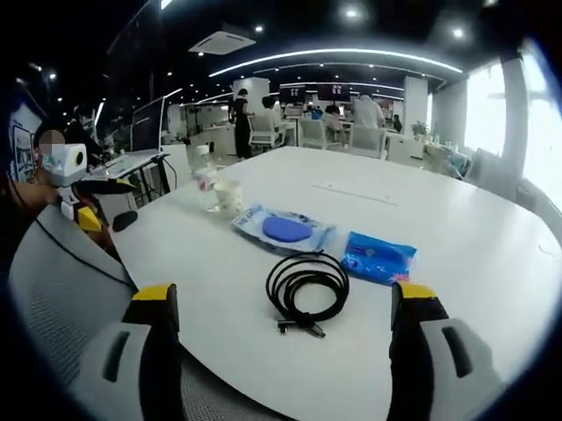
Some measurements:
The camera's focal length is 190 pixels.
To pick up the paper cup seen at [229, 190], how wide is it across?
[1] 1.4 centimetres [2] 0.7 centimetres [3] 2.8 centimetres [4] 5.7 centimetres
[4]
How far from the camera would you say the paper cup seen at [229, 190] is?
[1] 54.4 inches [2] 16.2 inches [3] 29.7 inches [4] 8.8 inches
[2]
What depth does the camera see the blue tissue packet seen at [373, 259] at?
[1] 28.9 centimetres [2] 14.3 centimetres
[1]
